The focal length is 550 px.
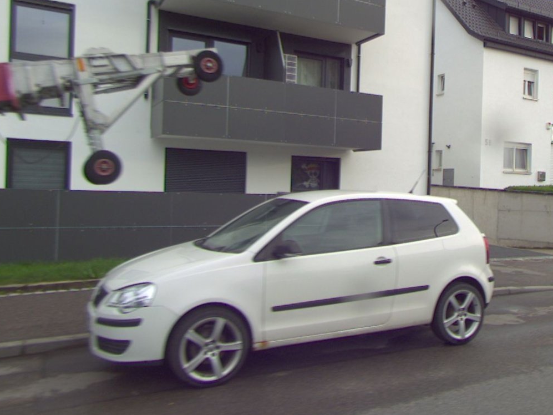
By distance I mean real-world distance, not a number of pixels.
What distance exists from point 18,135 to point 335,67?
7.59 m

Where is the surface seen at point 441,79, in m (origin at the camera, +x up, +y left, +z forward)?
(5.77, -7.69, 24.40)

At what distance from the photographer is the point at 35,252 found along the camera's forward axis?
8985 mm

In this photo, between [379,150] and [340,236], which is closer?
[340,236]

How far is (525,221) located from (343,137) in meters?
6.94

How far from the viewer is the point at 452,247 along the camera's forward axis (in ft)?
17.2

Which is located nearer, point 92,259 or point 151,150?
point 92,259

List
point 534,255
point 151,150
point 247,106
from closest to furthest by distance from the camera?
point 534,255, point 247,106, point 151,150

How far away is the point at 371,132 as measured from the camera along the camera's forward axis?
524 inches

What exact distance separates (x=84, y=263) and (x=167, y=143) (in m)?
5.10

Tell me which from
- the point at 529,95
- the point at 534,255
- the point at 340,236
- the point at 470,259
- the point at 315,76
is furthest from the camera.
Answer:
the point at 529,95

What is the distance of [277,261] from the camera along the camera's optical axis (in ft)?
15.2

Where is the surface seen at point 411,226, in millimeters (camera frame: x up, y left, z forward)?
(-181, -1326, 5246)

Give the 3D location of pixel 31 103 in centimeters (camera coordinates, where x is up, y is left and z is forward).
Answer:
(75, 177, 442)

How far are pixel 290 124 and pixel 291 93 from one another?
2.21 feet

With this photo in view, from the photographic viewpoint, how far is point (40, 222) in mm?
8960

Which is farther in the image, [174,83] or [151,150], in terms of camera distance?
[151,150]

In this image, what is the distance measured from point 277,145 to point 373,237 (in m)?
9.37

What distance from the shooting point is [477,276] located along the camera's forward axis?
17.4 ft

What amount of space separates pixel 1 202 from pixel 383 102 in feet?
32.3

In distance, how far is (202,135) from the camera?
1284cm

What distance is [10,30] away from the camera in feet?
39.8

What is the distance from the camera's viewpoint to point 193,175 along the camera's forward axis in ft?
44.4
